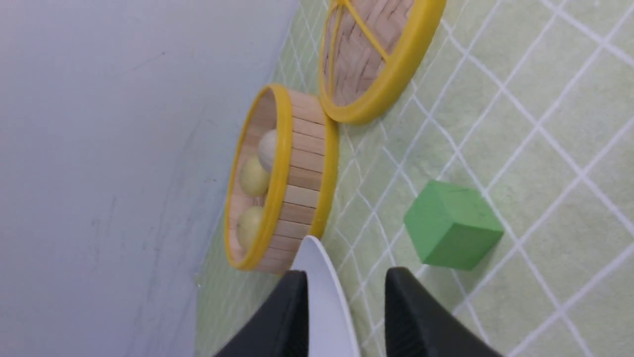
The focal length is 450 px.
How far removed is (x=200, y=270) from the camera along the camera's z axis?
1.063 metres

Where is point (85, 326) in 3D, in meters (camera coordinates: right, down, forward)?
(-0.553, 0.321, 1.039)

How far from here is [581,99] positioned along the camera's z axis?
8.43 inches

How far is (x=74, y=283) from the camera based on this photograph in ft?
3.158

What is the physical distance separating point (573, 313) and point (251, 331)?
0.168 m

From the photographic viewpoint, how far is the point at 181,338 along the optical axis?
3.705 feet

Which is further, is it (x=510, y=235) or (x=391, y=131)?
(x=391, y=131)

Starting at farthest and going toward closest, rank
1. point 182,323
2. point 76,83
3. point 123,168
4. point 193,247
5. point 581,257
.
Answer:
point 182,323
point 193,247
point 123,168
point 76,83
point 581,257

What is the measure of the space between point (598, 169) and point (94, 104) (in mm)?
777

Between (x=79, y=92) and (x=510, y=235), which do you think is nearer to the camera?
(x=510, y=235)

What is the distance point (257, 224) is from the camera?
51.6 centimetres

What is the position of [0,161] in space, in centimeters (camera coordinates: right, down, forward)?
(-56.4, -4.5, 77.9)

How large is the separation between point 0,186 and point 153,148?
27.0 centimetres

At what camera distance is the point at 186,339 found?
104.9 cm

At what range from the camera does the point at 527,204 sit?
0.231 metres

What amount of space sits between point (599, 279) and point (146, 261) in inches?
37.62

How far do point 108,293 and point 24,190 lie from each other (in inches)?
11.97

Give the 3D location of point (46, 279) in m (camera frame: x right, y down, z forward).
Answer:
(-0.580, 0.191, 0.935)

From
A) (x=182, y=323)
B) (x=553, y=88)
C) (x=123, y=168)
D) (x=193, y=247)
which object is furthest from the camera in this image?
(x=182, y=323)

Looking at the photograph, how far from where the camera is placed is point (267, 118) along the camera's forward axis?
23.20 inches

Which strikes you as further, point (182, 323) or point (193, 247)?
point (182, 323)

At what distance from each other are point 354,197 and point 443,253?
0.173 m

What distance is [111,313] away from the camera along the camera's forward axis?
1.044 metres
